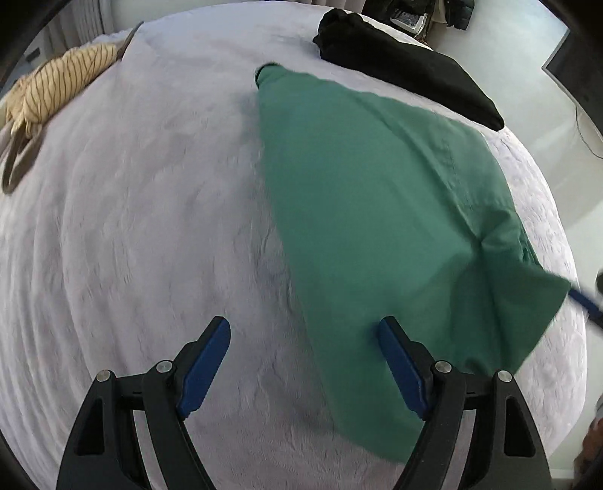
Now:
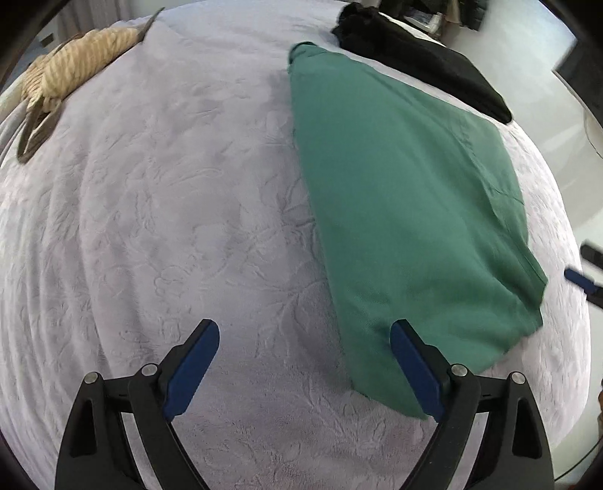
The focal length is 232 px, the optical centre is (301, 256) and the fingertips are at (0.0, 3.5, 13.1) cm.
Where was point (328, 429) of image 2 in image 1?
[311, 469]
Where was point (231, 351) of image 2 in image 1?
[216, 406]
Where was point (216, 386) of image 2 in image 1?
[207, 435]
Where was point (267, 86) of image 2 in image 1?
[239, 111]
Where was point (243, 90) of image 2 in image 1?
[216, 116]
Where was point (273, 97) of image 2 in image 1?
[245, 123]
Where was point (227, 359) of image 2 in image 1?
[213, 414]
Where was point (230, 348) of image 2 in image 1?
[215, 402]
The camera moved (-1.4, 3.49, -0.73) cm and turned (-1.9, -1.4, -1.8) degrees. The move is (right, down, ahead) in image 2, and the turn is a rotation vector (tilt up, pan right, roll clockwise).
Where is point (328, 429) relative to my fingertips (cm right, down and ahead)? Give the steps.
Match in image 1: (311, 469)
Lens distortion: too large to triangulate
Depth: about 13.6 cm
Right of the camera: about 2.0 cm
Down from the camera: about 12.7 cm
From the fingertips = (right, down, depth) - fingertips = (2.0, 12.7, 13.6) - (0.0, 3.5, 13.1) = (2.0, 9.2, 0.5) cm
Between the fingers? no
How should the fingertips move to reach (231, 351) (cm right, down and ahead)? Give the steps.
Match in image 1: (216, 406)
Lens distortion: too large to triangulate
Depth: about 14.8 cm
Right of the camera: about -4.9 cm
Down from the camera: about 6.7 cm
From the fingertips = (right, down, depth) - fingertips = (-4.9, 6.7, 14.8) - (0.0, 3.5, 13.1) = (-4.9, 3.2, 1.7) cm
Between the fingers? no
